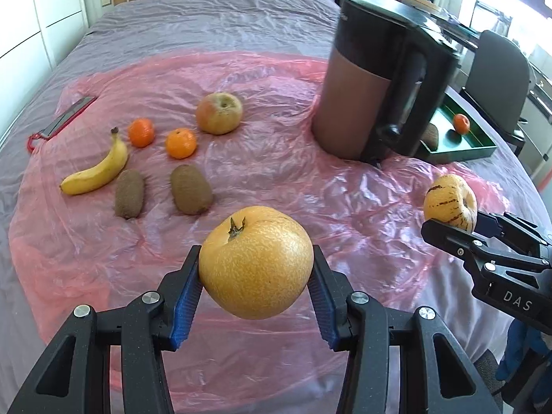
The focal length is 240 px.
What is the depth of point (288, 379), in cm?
15.8
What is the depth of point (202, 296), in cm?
20.2
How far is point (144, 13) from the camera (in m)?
0.950
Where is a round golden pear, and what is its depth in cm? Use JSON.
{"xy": [256, 262], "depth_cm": 8.6}
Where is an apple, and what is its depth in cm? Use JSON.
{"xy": [219, 112], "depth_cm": 33.9}
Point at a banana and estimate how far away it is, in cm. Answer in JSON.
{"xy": [96, 169], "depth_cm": 29.3}
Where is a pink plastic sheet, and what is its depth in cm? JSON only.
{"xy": [291, 175], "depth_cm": 30.5}
